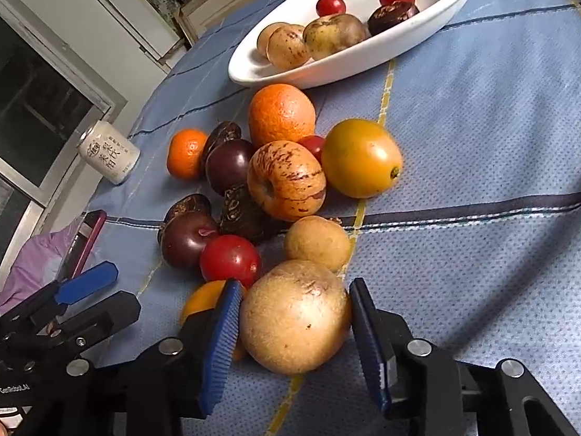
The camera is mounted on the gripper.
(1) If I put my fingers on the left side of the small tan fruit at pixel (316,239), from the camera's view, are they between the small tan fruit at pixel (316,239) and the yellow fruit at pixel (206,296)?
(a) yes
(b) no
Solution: a
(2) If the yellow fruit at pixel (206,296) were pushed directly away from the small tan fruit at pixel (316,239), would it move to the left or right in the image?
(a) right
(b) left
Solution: b
